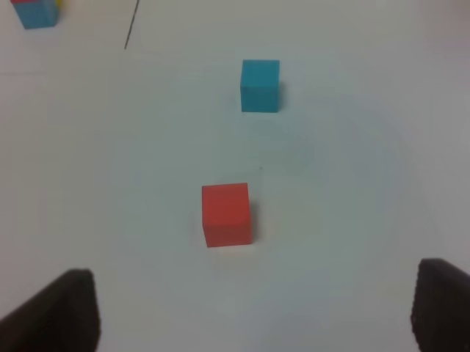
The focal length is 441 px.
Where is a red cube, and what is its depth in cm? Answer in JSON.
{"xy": [226, 214], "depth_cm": 36.5}
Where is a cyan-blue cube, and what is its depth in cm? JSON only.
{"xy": [260, 85], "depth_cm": 45.7}
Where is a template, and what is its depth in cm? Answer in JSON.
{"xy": [36, 13], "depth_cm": 58.8}
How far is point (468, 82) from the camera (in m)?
0.49
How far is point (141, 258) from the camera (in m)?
0.39
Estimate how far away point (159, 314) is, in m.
0.36
